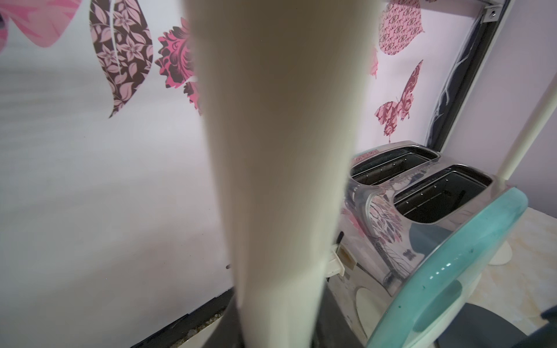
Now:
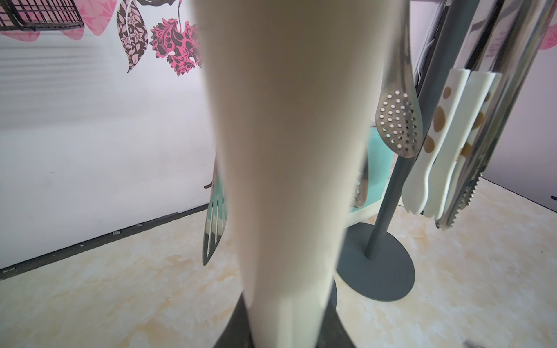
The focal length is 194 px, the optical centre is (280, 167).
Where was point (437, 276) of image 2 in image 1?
out of view
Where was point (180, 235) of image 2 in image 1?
out of view
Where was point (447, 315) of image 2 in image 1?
out of view
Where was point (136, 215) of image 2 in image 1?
[122, 337]
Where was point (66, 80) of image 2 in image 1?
out of view
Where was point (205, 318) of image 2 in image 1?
out of view
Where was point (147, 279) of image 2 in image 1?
out of view
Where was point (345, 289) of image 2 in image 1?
out of view
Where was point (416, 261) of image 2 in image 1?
out of view
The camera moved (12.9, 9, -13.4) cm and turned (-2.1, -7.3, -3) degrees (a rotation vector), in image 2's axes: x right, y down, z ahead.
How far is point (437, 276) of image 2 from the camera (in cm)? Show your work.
In image 1: out of view, so can't triangulate
Estimated depth ≈ 31.9 cm
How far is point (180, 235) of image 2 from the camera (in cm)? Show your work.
In image 1: out of view, so can't triangulate
Estimated depth ≈ 37.4 cm
